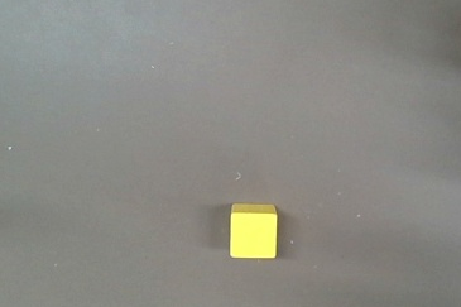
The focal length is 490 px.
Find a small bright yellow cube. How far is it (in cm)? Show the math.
Location: (253, 224)
Opposite edges: (230, 231), (275, 231)
Span in pixels = 275 - 230 = 45 px
Physical span ≈ 4.9 cm
Distance = focal length · physical span / span in pixels = 490 · 4.9 / 45 = 53.4 cm
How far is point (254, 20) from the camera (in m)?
0.551
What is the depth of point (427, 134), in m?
0.565
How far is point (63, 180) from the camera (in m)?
0.571
